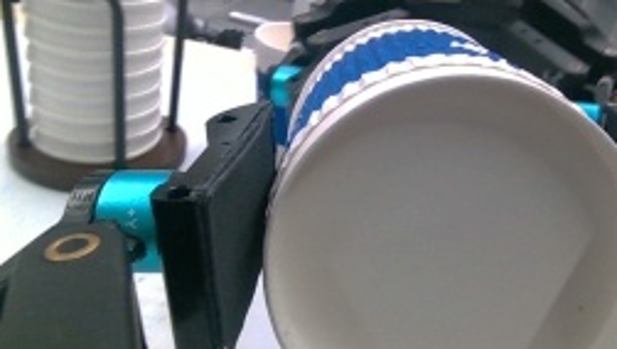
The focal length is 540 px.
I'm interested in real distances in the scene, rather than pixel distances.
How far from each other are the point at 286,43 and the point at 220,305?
31.2 cm

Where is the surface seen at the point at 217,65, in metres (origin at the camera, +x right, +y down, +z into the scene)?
(-0.092, -0.115, 0.569)

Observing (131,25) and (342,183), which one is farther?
(131,25)

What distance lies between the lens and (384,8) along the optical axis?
9.03 inches

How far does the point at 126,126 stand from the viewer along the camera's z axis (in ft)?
1.142

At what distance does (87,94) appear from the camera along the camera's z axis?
1.088ft

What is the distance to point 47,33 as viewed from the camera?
1.035 ft

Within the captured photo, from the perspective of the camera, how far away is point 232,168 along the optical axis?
8.2 cm

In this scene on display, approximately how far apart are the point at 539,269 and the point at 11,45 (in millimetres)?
336

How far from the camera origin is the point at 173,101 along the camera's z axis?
39.3 centimetres

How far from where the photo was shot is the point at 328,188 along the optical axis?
0.268ft

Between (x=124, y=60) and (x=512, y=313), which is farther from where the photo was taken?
(x=124, y=60)

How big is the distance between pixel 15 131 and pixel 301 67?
23.8 centimetres

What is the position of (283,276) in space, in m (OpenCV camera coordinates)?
(-0.003, 0.016, 0.086)

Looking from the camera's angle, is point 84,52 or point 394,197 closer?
point 394,197

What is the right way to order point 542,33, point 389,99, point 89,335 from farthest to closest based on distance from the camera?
point 542,33, point 389,99, point 89,335

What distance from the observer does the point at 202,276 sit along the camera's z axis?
0.078 meters

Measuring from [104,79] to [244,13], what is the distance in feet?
9.151

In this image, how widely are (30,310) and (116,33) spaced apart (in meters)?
0.273

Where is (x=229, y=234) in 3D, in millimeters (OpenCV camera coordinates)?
(-11, 9, 82)

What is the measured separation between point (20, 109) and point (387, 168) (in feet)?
1.090

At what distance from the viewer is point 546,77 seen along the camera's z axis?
0.579 ft

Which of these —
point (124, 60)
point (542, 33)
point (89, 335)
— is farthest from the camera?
point (124, 60)
